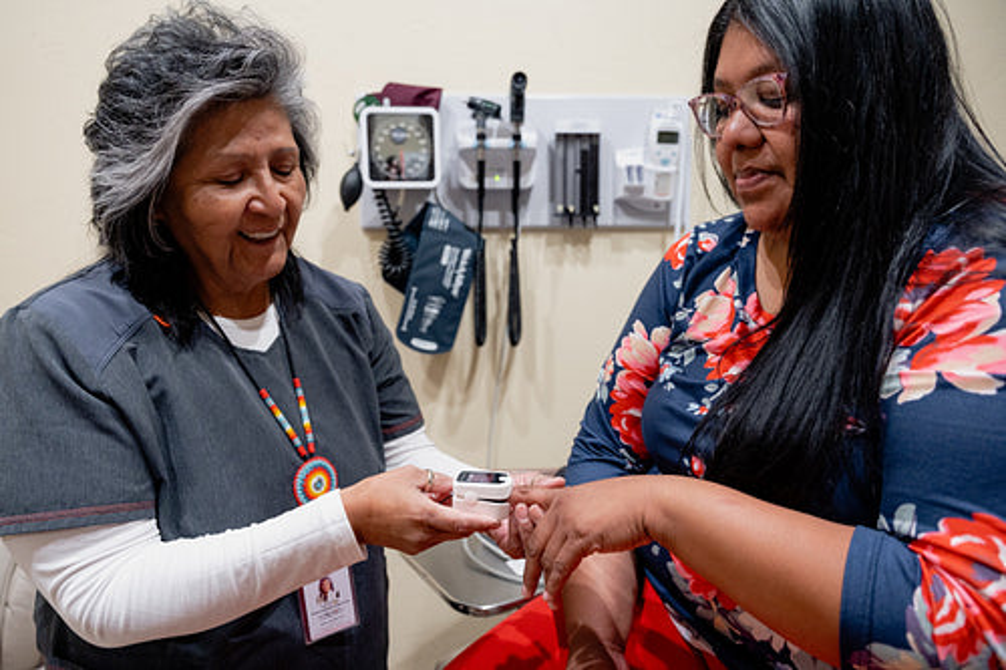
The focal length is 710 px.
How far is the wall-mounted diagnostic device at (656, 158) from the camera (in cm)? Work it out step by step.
Endpoints: (662, 102), (657, 213)
Actual span ≈ 29.9 cm
Apparent span = sqrt((662 - 657)^2 + (213 - 102)^2) = 111 px
Depth = focal length * actual span / apparent span = 710 * 29.9 / 111 = 191.3 cm
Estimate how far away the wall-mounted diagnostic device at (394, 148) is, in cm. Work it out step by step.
Endpoints: (399, 106), (399, 190)
Actual span ≈ 21.3 cm
Apparent span = 190 - 106 = 84 px
Depth = focal length * actual span / apparent span = 710 * 21.3 / 84 = 180.0 cm
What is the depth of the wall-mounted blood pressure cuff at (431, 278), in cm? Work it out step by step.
Endpoints: (442, 205), (430, 354)
Actual span ≈ 39.3 cm
Apparent span = sqrt((442 - 430)^2 + (354 - 205)^2) = 149 px
Depth = focal length * actual span / apparent span = 710 * 39.3 / 149 = 187.3 cm
